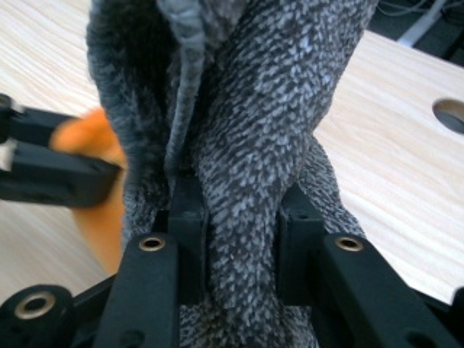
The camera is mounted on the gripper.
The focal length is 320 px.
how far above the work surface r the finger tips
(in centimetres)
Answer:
10.8
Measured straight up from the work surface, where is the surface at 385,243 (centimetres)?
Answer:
0.0
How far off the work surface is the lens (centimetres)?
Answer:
20.4
